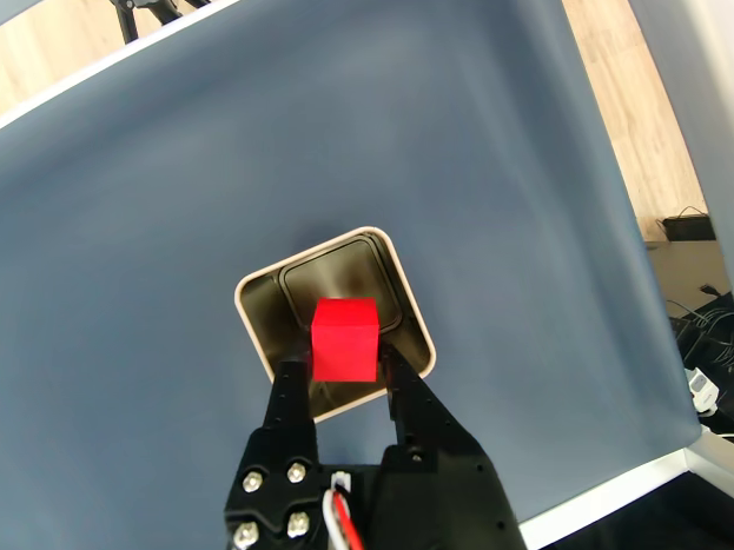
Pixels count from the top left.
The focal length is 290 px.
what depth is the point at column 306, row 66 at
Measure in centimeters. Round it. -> about 18 centimeters
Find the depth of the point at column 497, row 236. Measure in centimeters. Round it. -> about 21 centimeters
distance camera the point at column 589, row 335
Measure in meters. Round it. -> about 0.23 meters
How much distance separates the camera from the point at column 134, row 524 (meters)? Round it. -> about 0.21 meters
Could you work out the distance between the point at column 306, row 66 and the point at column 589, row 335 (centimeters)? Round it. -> about 28 centimeters
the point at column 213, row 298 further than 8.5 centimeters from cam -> yes
